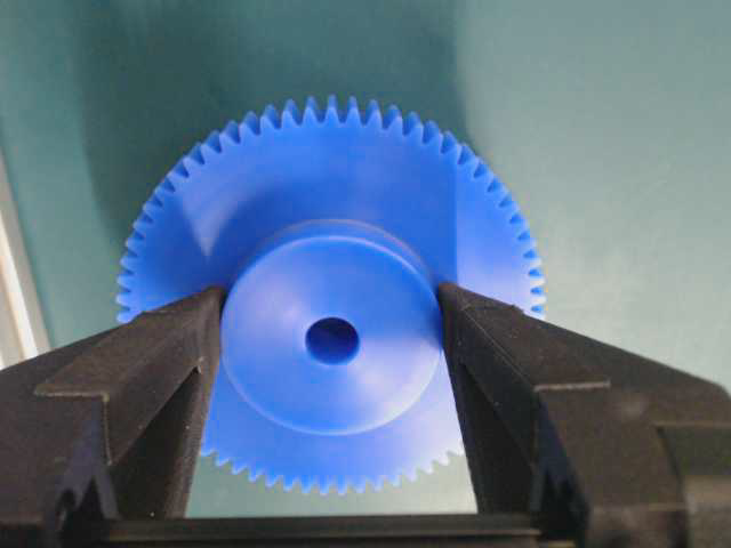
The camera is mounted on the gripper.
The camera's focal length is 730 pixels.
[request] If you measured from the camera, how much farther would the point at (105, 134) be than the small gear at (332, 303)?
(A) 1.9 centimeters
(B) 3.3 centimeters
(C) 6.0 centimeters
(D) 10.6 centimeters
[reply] B
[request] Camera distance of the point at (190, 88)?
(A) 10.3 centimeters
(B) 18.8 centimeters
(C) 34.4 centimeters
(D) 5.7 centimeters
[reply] B
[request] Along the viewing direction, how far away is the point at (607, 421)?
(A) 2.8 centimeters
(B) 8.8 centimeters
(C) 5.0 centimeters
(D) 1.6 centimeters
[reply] B
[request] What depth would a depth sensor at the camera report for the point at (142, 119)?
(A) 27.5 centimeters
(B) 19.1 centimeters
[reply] B
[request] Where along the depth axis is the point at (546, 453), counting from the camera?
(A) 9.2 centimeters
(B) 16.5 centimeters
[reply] A
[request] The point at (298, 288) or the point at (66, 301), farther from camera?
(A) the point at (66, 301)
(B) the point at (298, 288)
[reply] A
